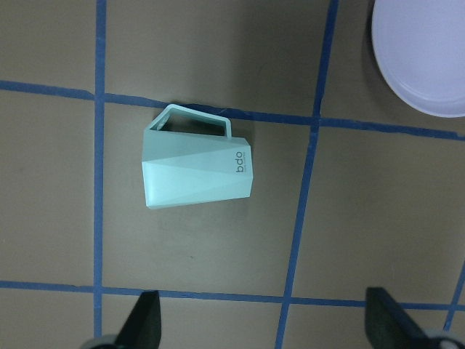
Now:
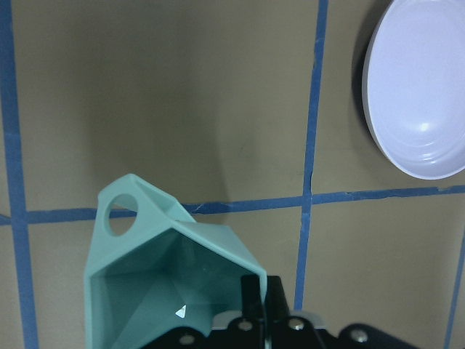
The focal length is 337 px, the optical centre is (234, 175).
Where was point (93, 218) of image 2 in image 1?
[146, 105]
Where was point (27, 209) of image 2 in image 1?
[105, 91]
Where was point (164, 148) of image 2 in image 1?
[200, 60]
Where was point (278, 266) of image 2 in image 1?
[285, 173]
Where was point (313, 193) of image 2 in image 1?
[322, 116]
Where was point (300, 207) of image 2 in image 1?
[309, 126]
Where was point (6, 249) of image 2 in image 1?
[90, 117]
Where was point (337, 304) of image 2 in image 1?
[338, 222]
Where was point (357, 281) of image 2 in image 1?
[360, 205]
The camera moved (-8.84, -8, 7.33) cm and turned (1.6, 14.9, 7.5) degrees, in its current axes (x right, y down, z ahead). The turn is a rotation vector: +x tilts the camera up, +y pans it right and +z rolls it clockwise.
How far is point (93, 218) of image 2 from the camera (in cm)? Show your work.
Match in image 1: (146, 105)
Lens distortion: small
With the camera's turn undone = (146, 105) rotated by (-1.6, -14.9, -7.5) degrees = (35, 127)
Parallax in y = 127 - 218 = -91 px
Pixels from centre = 127 - 175 = -48 px
Depth = (focal length × move down - pixels from centre × move ahead) / parallax = (337 × (-8) - (-48) × 7.33) / (-91) = (-2696 - (-351.84)) / (-91) = -2344.16 / (-91) = 25.8 cm
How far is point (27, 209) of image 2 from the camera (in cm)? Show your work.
Match in image 1: (105, 91)
Lens distortion: small
With the camera's turn undone = (105, 91) rotated by (-1.6, -14.9, -7.5) degrees = (-19, 115)
Parallax in y = 115 - 209 = -94 px
Pixels from centre = 115 - 175 = -60 px
Depth = (focal length × move down - pixels from centre × move ahead) / parallax = (337 × (-8) - (-60) × 7.33) / (-94) = (-2696 - (-439.8)) / (-94) = -2256.2 / (-94) = 24.0 cm
